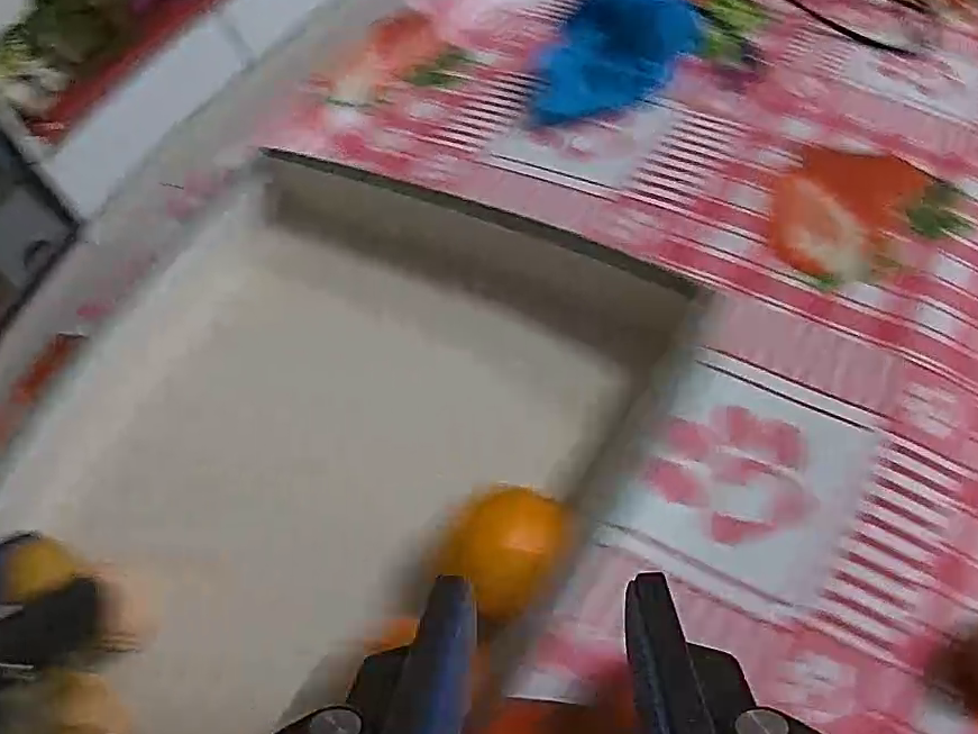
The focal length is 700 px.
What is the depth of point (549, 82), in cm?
29.2
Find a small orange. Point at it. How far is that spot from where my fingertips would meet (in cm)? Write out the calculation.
Where the fingertips would meet: pixel (555, 608), depth ≈ 12.9 cm
Small orange: pixel (502, 543), depth ≈ 16.1 cm
Forward = object depth − fingertip depth = 16.1 − 12.9 = 3.2 cm
Right of the fingertips ≈ -1.2 cm
Down from the fingertips ≈ -0.7 cm
Distance = √(forward² + right² + down²) = √(3.2² + (-1.2)² + (-0.7)²) = 3.5 cm
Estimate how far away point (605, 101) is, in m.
0.288
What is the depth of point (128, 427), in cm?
24.2
